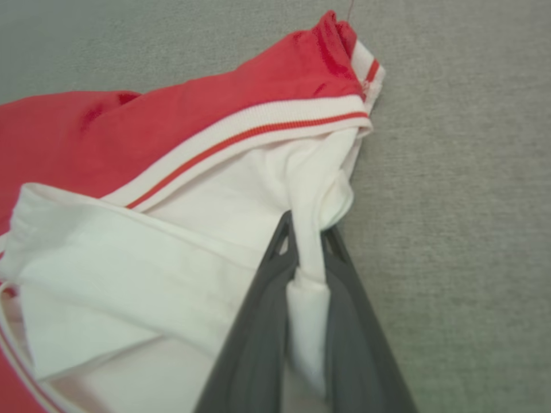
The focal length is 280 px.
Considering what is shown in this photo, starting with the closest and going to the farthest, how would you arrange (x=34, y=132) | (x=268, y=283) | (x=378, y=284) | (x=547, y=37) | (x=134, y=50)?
1. (x=268, y=283)
2. (x=378, y=284)
3. (x=547, y=37)
4. (x=34, y=132)
5. (x=134, y=50)

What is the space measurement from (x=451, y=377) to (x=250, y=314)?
67 mm

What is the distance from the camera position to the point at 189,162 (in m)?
0.12

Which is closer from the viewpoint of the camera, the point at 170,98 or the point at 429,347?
the point at 429,347

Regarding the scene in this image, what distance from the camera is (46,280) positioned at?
0.12 m

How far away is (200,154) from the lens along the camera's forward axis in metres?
0.12

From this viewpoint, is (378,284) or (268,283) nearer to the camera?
(268,283)

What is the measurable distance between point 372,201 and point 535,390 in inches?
3.04

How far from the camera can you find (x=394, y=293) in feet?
0.30

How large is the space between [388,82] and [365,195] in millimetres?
62

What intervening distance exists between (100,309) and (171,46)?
16.1cm

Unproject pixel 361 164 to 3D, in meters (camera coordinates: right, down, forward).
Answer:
(0.036, -0.018, 0.115)

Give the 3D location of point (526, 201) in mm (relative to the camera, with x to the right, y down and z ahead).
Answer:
(92, -2, 91)

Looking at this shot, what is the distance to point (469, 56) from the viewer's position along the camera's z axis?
124mm

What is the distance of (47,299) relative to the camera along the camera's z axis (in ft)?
0.39

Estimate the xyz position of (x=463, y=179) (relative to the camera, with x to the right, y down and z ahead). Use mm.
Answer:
(73, -10, 101)

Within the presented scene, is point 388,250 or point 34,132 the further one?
point 34,132

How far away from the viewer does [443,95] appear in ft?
0.39

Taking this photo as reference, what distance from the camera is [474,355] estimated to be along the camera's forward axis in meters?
0.08

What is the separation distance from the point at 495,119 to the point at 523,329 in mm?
83

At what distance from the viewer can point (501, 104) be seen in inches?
4.30

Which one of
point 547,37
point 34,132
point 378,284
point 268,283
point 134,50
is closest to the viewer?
point 268,283

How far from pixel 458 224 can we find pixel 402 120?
5.2 centimetres
